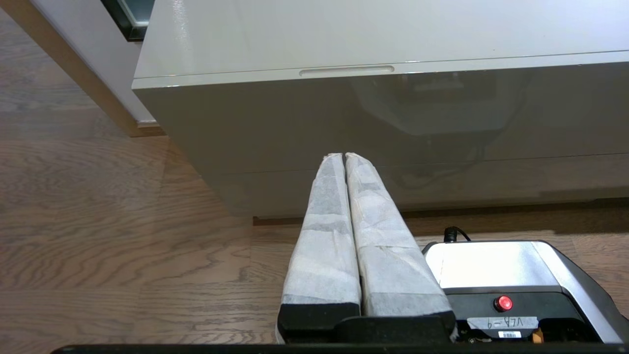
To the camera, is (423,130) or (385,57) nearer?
(385,57)

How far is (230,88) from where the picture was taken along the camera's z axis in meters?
0.42

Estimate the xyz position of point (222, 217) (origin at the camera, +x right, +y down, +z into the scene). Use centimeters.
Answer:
(-28.1, 10.5, 97.4)

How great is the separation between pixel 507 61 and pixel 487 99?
0.198 feet

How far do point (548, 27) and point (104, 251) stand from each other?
1153 mm

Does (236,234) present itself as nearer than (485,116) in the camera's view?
No

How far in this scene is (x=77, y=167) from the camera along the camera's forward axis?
1.07 meters

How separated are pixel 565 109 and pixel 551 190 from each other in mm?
382

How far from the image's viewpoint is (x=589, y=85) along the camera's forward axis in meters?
0.44

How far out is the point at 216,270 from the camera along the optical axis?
90.6cm

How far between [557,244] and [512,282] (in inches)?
15.99

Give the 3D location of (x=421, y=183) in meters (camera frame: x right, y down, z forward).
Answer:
(0.243, 0.002, 0.724)

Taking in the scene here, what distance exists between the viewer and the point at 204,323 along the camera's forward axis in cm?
84.6

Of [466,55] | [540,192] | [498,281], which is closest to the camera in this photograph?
[466,55]

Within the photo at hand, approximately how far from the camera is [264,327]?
0.84 meters

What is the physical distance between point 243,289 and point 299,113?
1.947 ft

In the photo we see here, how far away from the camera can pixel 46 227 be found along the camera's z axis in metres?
0.99

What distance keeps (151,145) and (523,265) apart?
3.695 ft

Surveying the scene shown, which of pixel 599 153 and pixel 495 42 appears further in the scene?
pixel 599 153

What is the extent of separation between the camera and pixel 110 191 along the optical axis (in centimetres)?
102.9

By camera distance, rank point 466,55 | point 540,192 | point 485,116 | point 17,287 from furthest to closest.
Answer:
point 17,287
point 540,192
point 485,116
point 466,55

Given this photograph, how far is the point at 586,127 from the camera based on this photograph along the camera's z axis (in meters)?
0.54

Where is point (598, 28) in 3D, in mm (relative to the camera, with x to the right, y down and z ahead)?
(388, -210, 433)
